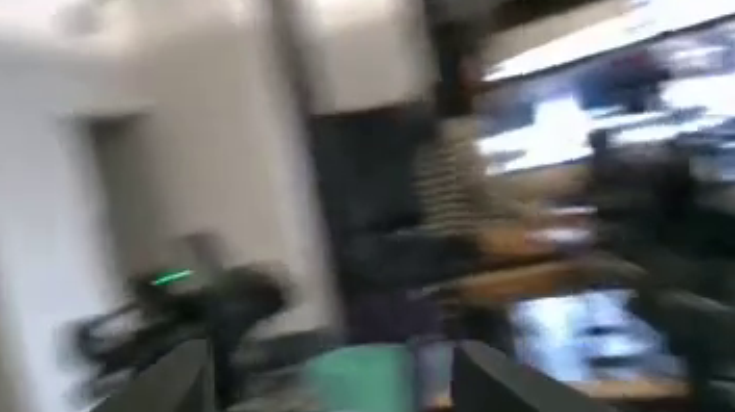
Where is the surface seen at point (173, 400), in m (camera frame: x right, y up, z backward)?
(-0.024, -0.024, -0.080)

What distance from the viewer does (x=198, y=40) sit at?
4.52 meters

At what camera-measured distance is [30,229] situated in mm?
3963

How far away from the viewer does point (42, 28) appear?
424.8 centimetres

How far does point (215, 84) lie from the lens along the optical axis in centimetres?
452.7

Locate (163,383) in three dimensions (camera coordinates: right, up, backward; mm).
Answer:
(-27, -23, -85)

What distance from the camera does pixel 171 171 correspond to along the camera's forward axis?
15.173 ft

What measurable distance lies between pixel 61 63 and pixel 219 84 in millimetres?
1052

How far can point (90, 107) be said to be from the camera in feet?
14.80

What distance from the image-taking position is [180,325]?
2.998 feet

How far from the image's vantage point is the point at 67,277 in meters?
4.14

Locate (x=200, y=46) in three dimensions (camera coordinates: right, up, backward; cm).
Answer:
(-112.2, 106.2, -451.9)

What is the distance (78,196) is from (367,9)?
2239 millimetres

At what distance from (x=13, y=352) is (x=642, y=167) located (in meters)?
3.88

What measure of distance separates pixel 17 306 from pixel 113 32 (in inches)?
79.61

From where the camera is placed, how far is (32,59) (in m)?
4.16
